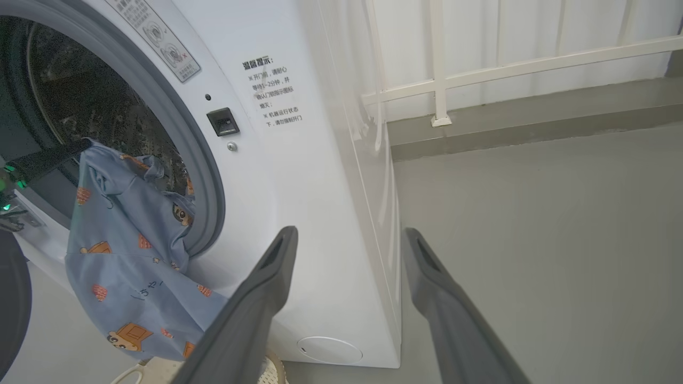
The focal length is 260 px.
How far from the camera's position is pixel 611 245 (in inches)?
17.65

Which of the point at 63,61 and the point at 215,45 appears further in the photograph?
the point at 63,61

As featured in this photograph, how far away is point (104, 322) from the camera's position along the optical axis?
288 millimetres

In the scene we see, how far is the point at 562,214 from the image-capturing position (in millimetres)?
529

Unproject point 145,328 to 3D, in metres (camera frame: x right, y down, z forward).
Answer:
(-0.241, 0.169, 0.310)

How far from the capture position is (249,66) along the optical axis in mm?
152

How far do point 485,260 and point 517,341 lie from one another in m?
0.151

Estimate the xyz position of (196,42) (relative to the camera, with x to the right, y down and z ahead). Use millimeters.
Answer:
(-94, -96, 165)

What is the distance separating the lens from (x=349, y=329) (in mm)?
330

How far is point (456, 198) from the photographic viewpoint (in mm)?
646

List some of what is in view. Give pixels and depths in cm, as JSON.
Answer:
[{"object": "white railing", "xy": [437, 79], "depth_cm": 73.0}, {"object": "door latch", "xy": [223, 121], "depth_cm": 19.8}]

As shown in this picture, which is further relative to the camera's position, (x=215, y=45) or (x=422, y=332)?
(x=422, y=332)

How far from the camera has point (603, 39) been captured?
63.1cm

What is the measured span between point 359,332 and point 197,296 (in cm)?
20.4

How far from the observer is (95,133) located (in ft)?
1.396

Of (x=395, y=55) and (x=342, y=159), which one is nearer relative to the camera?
(x=342, y=159)

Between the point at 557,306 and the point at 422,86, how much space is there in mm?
603

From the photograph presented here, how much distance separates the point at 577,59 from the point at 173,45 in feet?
2.979
